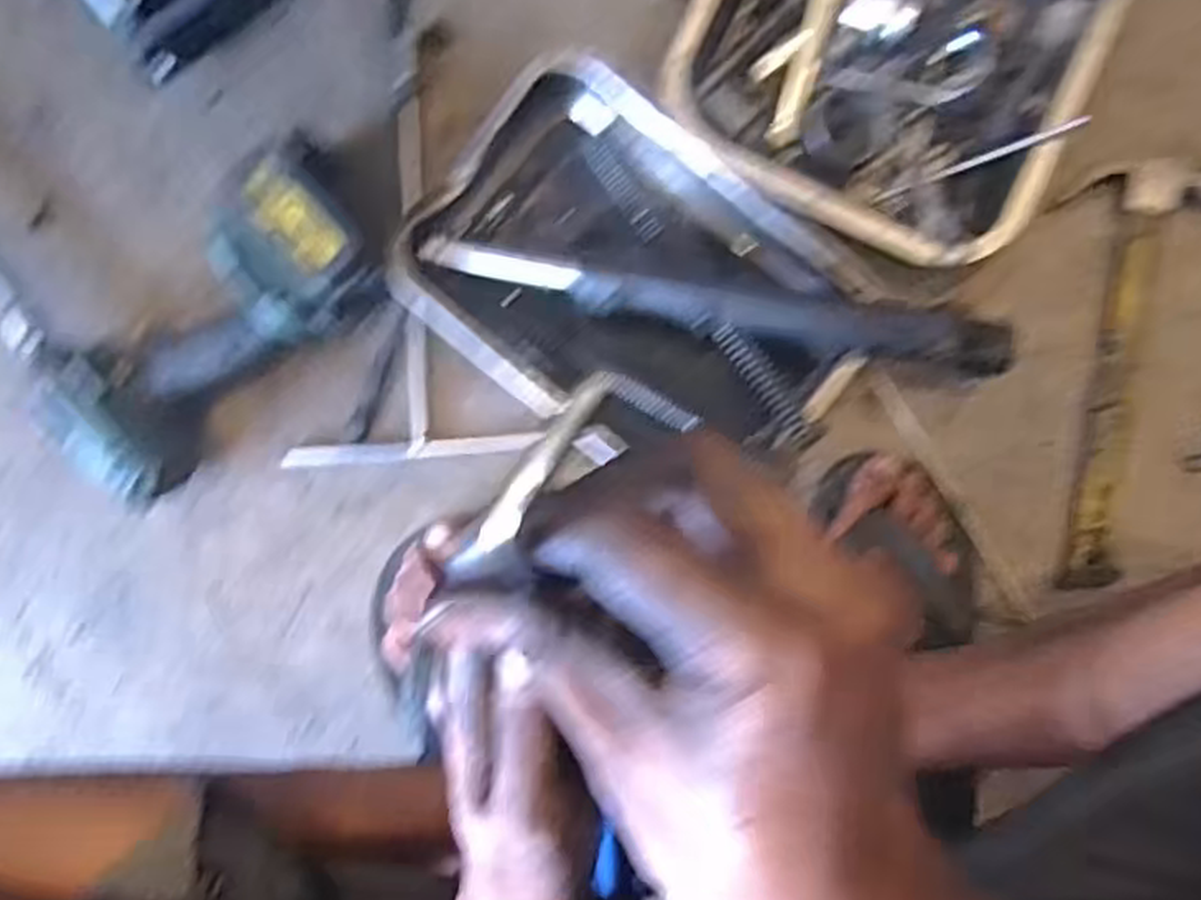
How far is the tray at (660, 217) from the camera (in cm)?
66.6
